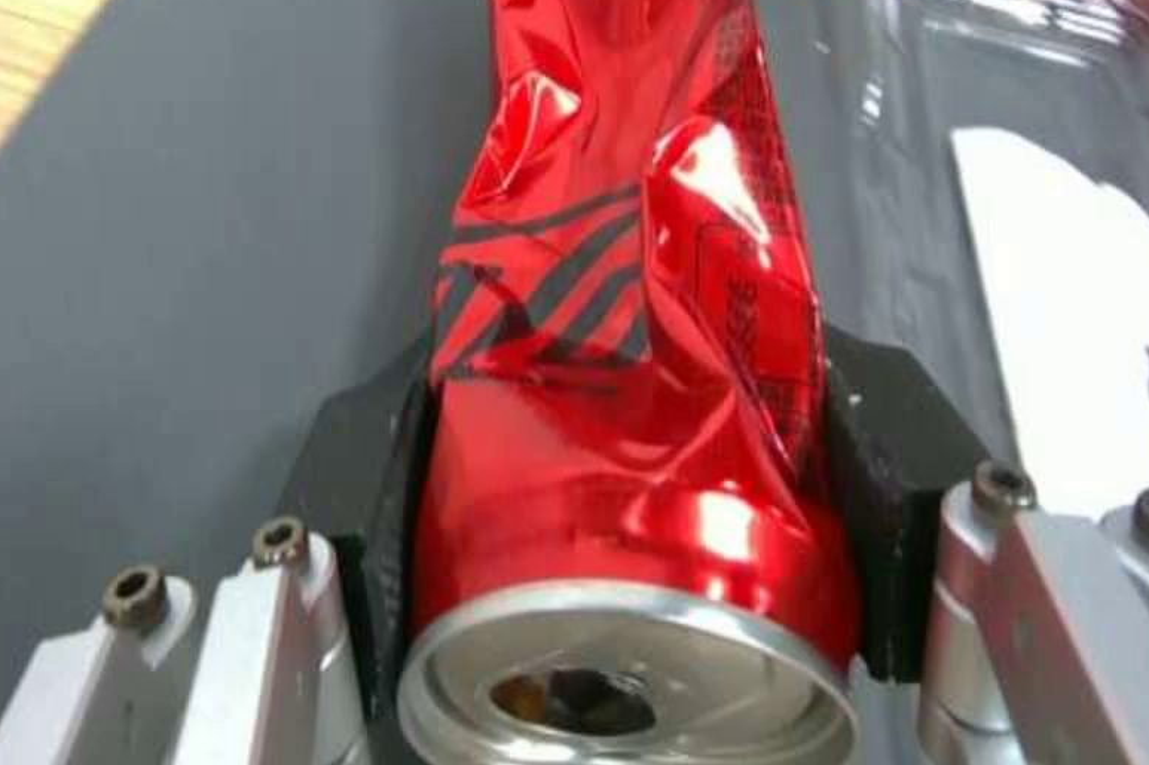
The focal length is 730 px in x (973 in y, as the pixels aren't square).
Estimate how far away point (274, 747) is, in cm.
6.6
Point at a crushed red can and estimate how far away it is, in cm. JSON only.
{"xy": [636, 587], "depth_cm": 7.9}
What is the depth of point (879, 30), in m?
0.229
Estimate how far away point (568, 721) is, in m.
0.097
